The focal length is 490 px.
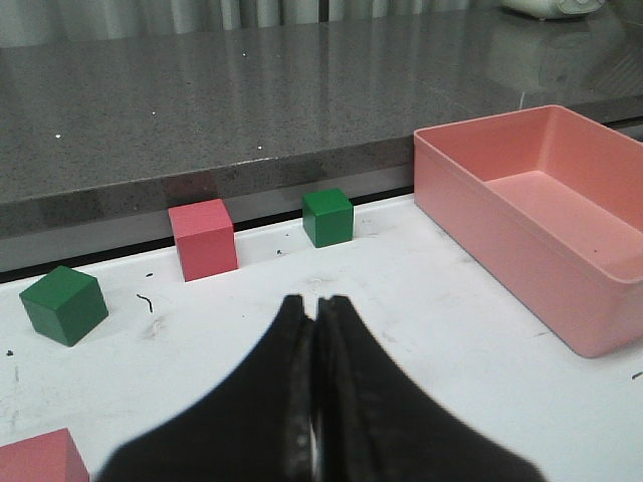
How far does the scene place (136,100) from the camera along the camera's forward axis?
72.5 cm

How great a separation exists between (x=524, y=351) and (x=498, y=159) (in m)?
0.325

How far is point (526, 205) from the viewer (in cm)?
66.1

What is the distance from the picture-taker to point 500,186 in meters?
0.704

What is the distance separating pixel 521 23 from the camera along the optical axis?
1.128 meters

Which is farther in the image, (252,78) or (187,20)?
(187,20)

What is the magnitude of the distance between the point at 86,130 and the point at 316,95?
322 mm

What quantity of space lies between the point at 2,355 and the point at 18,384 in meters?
0.043

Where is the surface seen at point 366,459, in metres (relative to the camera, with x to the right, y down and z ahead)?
(0.006, 0.030, 0.063)

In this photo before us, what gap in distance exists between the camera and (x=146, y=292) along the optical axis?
522mm

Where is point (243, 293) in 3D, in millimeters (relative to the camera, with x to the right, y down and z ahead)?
(-83, 79, 522)

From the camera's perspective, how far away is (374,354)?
0.091 metres

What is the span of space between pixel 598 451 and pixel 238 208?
427 millimetres

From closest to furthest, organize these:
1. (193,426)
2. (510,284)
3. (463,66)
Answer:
(193,426), (510,284), (463,66)

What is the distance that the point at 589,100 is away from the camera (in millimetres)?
734

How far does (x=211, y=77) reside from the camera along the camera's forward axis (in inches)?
32.17

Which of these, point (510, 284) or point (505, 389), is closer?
point (505, 389)

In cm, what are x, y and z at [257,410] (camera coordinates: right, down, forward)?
(-0.9, 2.7, 7.0)

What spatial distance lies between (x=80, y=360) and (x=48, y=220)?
0.162 meters

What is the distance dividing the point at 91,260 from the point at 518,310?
46.7 cm

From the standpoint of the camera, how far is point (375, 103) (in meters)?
0.721

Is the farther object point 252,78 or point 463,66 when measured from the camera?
point 463,66

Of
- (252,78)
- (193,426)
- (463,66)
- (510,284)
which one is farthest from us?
(463,66)
